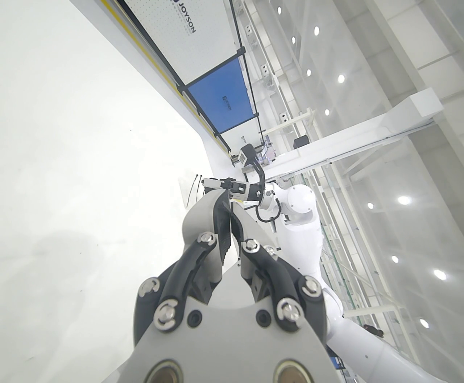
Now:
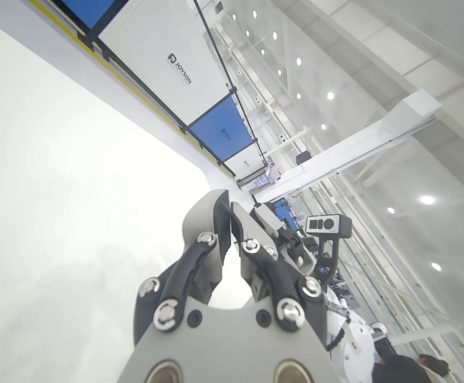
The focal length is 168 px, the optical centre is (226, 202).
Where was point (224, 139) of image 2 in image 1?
[224, 108]
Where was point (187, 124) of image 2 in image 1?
[185, 83]
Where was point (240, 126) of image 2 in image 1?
[243, 95]
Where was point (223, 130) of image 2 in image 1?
[224, 96]
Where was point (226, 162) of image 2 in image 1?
[223, 134]
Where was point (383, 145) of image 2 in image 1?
[379, 141]
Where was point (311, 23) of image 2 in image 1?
out of view
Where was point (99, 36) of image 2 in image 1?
out of view
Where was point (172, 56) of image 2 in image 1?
out of view
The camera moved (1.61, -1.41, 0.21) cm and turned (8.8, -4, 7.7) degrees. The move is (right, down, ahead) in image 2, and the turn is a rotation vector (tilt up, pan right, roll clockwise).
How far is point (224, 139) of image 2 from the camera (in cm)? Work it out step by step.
Match in image 1: (224, 108)
Lens distortion: small
Without the rotation = (224, 108) rotated by (-8.8, 4, -7.7) degrees = (225, 140)
Shift in x = 225 - 224 = 1 px, too small to triangulate
Estimated depth ≈ 320.8 cm
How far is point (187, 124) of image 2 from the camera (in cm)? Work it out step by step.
Match in image 1: (185, 83)
Lens distortion: small
Without the rotation = (185, 83) rotated by (-8.8, 4, -7.7) degrees = (188, 125)
Shift in x = 188 - 187 = 1 px, too small to triangulate
Estimated depth ≈ 267.7 cm
